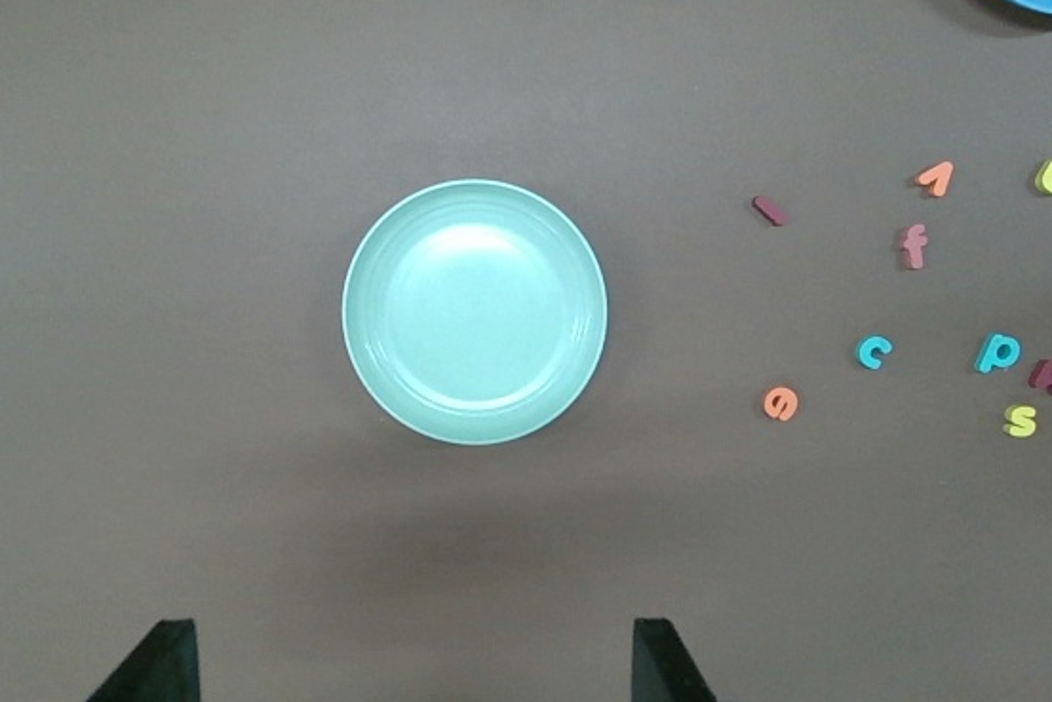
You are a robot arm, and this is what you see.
40 centimetres of clearance, enough for the green plate? Yes
How far is the green plate from me, looking through this camera? Around 56.7 centimetres
